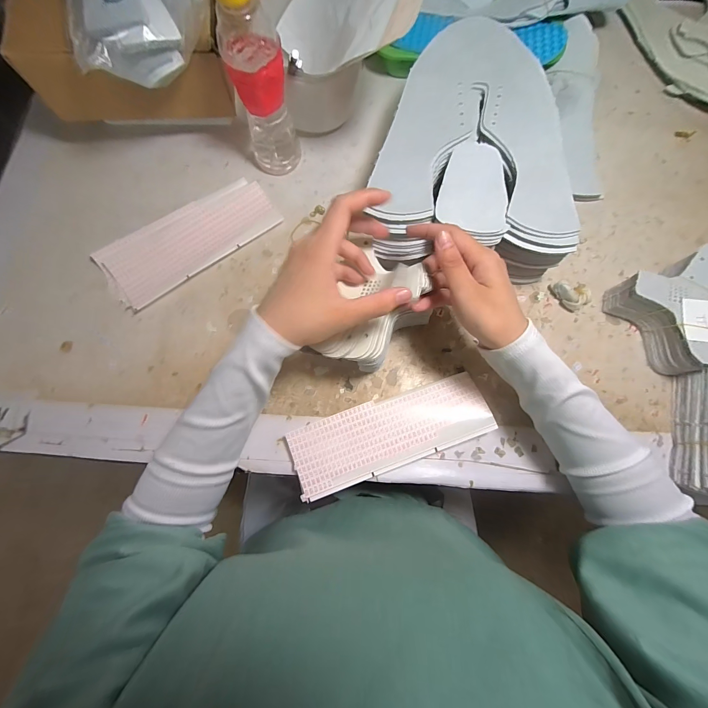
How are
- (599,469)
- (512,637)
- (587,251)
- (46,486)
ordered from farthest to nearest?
1. (46,486)
2. (587,251)
3. (599,469)
4. (512,637)

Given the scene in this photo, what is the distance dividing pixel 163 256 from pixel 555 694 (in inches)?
18.82

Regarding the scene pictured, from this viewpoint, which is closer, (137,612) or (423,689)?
(423,689)

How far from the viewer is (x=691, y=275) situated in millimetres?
328

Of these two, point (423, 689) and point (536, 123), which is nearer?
point (423, 689)

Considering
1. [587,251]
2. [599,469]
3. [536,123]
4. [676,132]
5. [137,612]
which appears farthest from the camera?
[676,132]

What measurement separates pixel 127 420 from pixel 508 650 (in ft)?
1.257

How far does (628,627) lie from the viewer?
0.650ft

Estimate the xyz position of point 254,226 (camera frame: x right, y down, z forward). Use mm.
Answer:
(-122, -157, 399)

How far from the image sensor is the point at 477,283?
0.831 feet

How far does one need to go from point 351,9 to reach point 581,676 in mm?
570

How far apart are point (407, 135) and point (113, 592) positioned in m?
0.456

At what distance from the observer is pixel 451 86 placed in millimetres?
353

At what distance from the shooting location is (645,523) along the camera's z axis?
259 mm

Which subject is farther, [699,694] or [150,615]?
[150,615]

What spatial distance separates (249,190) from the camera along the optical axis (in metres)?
0.406

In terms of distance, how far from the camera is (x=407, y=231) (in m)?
0.302

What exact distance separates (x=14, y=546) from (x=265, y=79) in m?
1.887

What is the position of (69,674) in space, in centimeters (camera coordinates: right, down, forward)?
(-14.7, 16.6, 17.1)

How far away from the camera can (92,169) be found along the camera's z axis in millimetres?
420

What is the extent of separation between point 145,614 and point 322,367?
23.5 cm

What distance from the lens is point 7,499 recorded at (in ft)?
4.066

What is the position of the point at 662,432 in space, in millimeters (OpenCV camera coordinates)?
(327, 83, 338)
